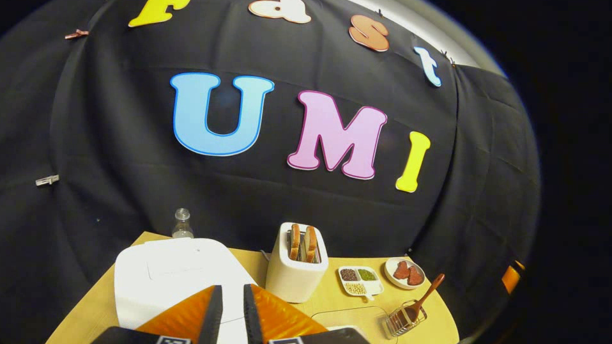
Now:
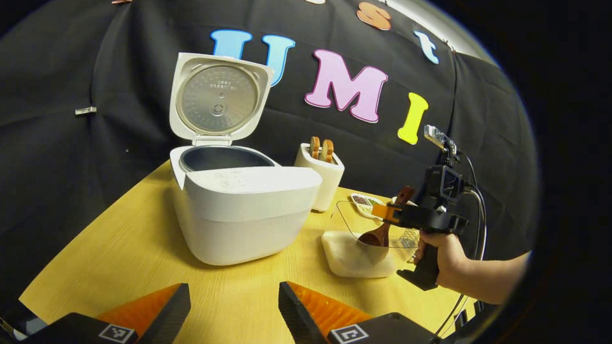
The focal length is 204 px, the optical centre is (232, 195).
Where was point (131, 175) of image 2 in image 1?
[108, 247]
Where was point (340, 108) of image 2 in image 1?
[330, 167]
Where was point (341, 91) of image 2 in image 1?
[331, 145]
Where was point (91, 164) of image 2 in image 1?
[62, 234]
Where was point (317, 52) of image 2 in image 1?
[303, 94]
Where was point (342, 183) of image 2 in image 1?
[331, 250]
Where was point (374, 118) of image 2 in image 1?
[369, 173]
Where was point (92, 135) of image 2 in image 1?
[59, 207]
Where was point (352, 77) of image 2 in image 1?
[345, 125]
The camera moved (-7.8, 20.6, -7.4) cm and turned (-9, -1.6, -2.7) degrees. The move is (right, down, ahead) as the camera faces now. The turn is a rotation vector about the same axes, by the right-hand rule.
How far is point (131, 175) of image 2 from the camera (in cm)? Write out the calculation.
Same point in image 1: (108, 247)
Lens distortion: too large to triangulate
Depth ≈ 87.6 cm
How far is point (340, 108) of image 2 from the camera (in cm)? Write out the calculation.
Same point in image 1: (330, 167)
Lens distortion: too large to triangulate
Depth ≈ 66.2 cm
